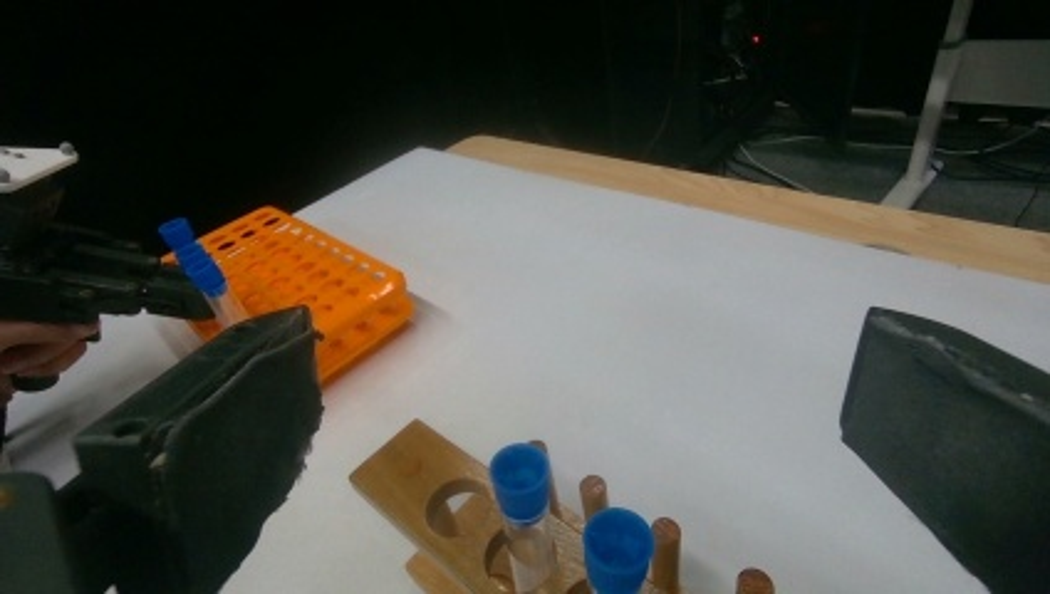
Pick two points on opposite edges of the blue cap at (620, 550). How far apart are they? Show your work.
Physical size ≈ 1.5 cm
Opposite edges: (585, 550), (652, 550)
Apparent size = 652 − 585 = 67 px
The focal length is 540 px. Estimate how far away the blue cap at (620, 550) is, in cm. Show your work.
Depth = focal length × physical size / apparent size = 540 × 1.5 / 67 = 12.1 cm
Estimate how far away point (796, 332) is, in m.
0.335
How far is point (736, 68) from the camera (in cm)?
179.6
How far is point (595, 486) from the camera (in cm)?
19.5
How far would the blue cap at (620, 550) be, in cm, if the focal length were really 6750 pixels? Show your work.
Depth = focal length × physical size / apparent size = 6750 × 1.5 / 67 = 151.1 cm
